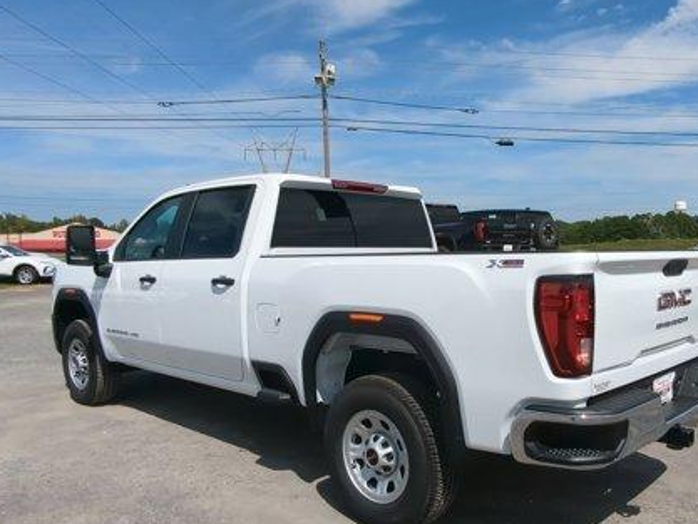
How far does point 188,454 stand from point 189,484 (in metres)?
0.65

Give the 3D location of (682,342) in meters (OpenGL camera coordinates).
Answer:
(1.93, -0.46, -3.78)

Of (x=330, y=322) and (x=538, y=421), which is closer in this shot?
(x=538, y=421)

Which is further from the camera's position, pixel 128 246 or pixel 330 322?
pixel 128 246

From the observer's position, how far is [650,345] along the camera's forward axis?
11.2 feet

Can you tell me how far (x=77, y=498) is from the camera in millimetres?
4327

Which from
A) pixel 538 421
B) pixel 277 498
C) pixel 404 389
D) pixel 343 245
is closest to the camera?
pixel 538 421

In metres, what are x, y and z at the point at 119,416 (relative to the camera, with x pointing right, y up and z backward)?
(-2.07, -1.41, -6.32)

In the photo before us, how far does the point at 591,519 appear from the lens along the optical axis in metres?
3.74

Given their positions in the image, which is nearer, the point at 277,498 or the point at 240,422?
the point at 277,498

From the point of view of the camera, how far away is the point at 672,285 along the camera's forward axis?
360 cm

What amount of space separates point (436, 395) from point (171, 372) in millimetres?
2678

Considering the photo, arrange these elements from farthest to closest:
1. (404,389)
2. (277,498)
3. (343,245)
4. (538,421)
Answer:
1. (343,245)
2. (277,498)
3. (404,389)
4. (538,421)

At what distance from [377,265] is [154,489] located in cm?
219

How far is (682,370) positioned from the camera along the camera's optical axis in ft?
12.4

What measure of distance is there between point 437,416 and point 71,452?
3197 millimetres

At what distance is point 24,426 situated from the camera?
6.09 meters

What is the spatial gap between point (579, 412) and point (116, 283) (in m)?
4.41

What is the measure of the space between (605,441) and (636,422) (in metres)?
0.20

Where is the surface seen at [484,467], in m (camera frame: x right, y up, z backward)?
(0.95, -1.44, -4.63)

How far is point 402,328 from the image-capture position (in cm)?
344

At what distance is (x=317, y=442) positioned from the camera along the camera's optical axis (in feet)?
17.5

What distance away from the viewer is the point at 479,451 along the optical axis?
3.46 meters
